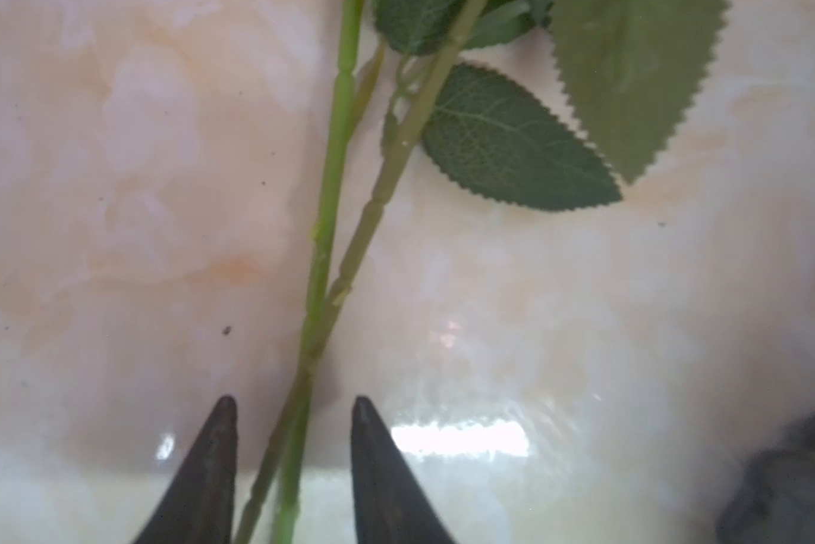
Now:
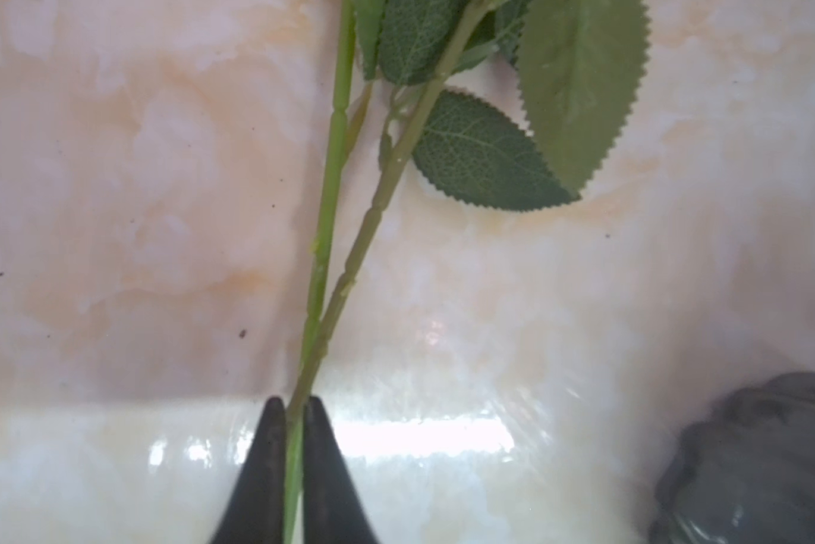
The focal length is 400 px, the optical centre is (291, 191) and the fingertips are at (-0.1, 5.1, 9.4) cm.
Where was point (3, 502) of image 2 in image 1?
out of view
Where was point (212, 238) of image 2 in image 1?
[193, 220]
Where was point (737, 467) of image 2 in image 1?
out of view
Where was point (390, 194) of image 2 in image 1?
[393, 185]
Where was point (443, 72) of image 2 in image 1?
[459, 36]
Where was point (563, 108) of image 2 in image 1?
[613, 75]
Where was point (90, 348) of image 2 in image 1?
[53, 343]
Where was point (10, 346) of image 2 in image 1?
out of view
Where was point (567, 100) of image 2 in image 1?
[618, 65]
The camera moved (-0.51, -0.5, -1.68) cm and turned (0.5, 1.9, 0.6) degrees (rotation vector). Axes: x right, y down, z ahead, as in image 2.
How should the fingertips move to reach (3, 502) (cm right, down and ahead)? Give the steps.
Same point in image 1: out of view, so can't triangulate
Depth by eye ≈ 11.7 cm
Right of the camera ≈ -8.4 cm
Down from the camera ≈ 8.5 cm
From the fingertips = (right, down, depth) - fingertips = (-8.4, 8.5, 11.7) - (-0.1, 5.1, 9.4) = (-8.3, 3.4, 2.3) cm
Between the fingers? no
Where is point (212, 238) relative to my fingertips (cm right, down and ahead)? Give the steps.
Same point in image 1: (193, 220)
Lens distortion: small
Without the rotation = (193, 220) rotated by (-0.5, -1.9, -0.6) degrees = (179, 225)
Disparity in x = 179 - 212 = -33 px
Pixels from centre = 179 - 291 = -112 px
Depth = (focal length · move right - pixels from centre · move ahead) / disparity = (400 · (-0.51) - (-112) · (-1.68)) / (-33) = (-204 - 188.16) / (-33) = -392.16 / (-33) = 11.9 cm
Right of the camera = (x - centre x) · depth / focal length = (212 - 291) · 11.9 / 400 = -2.4 cm
Down from the camera = (y - centre y) · depth / focal length = (238 - 191) · 11.9 / 400 = 1.4 cm
From the fingertips = (right, down, depth) - fingertips = (-2.4, 1.4, 11.9) - (-0.1, 5.1, 9.4) = (-2.3, -3.7, 2.5) cm
Between the fingers? no
